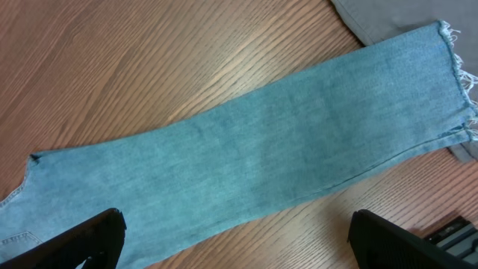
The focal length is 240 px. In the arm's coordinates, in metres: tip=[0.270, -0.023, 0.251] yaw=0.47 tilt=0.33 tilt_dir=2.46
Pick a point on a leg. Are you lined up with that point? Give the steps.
Leg: pixel (261, 149)
Where the gripper would land: (263, 135)
Gap right in the picture: about -0.002 m
Gap up in the picture: about -0.022 m
Picture right, in the arm's axes = (cos(yaw), sin(yaw)) = (cos(0.47), sin(0.47)) = (0.892, 0.453)
Picture up, in the arm's axes = (-sin(yaw), cos(yaw)) = (-0.453, 0.892)
Move = gap right * picture right + gap up * picture up = -0.002 * (0.892, 0.453) + (-0.022) * (-0.453, 0.892) = (0.008, -0.021) m
New position = tip + move = (0.270, -0.023) + (0.008, -0.021) = (0.278, -0.044) m
Distance to move = sqrt(0.008^2 + (-0.021)^2) = 0.022 m
Lined up (within 0.02 m)? 0.022 >= 0.02, so no
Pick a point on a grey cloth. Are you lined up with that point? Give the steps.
Grey cloth: pixel (373, 18)
Where the gripper would land: (263, 135)
Gap right in the picture: about 0.133 m
Gap up in the picture: about 0.149 m
Picture right, in the arm's axes = (cos(yaw), sin(yaw)) = (cos(0.47), sin(0.47)) = (0.892, 0.453)
Picture up, in the arm's axes = (-sin(yaw), cos(yaw)) = (-0.453, 0.892)
Move = gap right * picture right + gap up * picture up = 0.133 * (0.892, 0.453) + 0.149 * (-0.453, 0.892) = (0.051, 0.193) m
New position = tip + move = (0.270, -0.023) + (0.051, 0.193) = (0.321, 0.170) m
Distance to move = sqrt(0.051^2 + 0.193^2) = 0.200 m
Lined up (within 0.02 m)? 0.200 >= 0.02, so no
